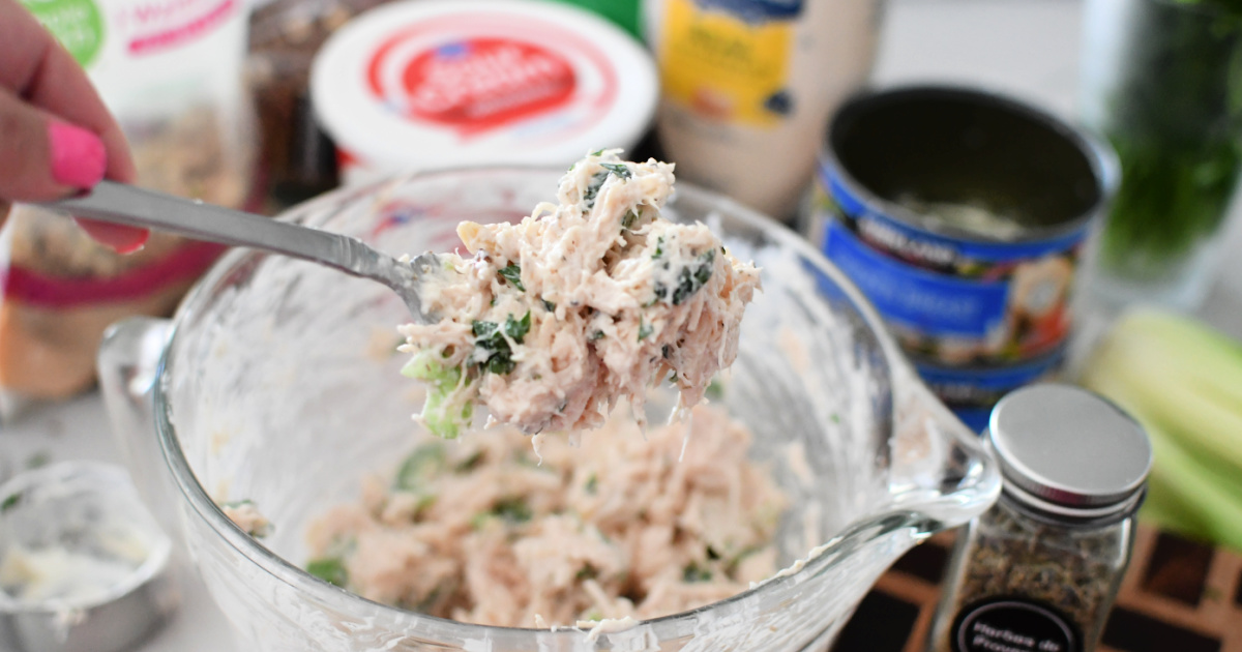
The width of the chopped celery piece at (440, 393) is 0.5 inches.
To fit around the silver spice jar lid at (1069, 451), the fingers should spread 1.7 inches.
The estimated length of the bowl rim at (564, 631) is 7.7 inches.
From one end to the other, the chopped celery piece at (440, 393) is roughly 0.8 inches.
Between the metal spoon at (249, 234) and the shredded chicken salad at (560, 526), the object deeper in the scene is the shredded chicken salad.
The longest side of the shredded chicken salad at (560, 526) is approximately 5.4 inches.
